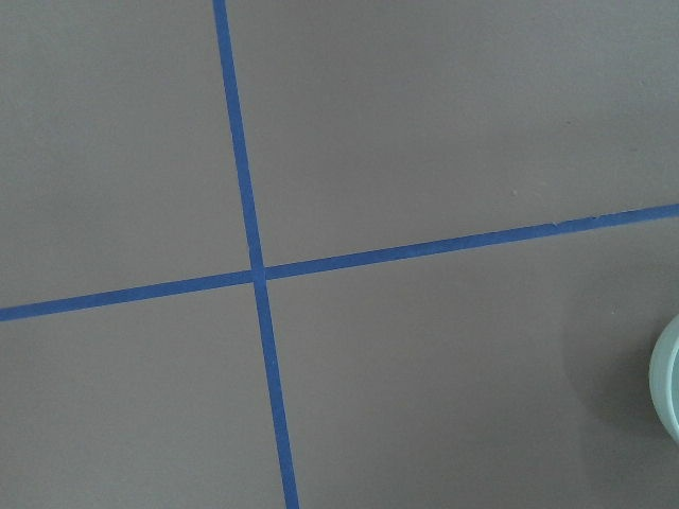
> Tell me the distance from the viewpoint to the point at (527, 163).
About 15.3in.
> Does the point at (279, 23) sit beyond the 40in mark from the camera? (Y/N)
N.
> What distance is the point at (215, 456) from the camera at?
About 14.9in.
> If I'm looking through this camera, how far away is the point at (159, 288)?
About 15.1in.
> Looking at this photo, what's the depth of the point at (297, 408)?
About 15.0in.
